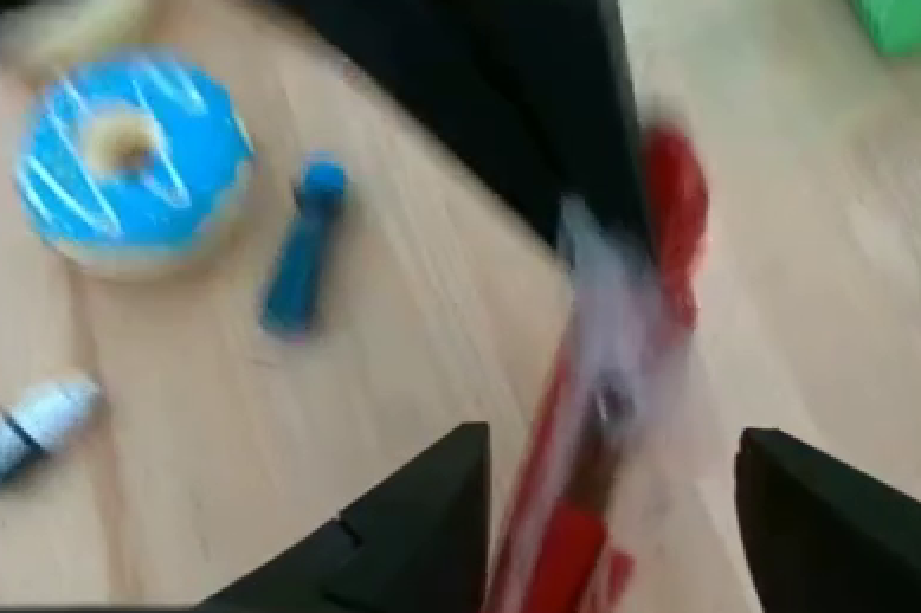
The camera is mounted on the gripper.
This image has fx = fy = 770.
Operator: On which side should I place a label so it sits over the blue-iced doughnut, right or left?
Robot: left
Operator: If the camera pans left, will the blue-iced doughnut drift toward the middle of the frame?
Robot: yes
